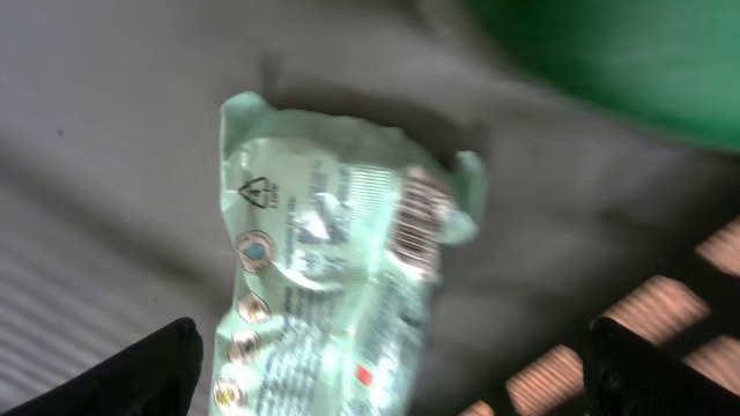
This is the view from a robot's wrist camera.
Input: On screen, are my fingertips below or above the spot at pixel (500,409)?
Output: In the image, the fingertips are above the spot at pixel (500,409).
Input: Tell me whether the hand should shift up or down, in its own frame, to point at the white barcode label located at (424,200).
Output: Shift up.
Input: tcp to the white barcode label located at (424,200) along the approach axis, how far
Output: I'd say 0.8 in.
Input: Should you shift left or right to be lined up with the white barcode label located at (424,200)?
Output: Right, judging by the image.
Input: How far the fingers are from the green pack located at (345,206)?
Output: My estimate: 1.4 in.
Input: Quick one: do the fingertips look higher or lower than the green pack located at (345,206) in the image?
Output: The fingertips are lower in the image.
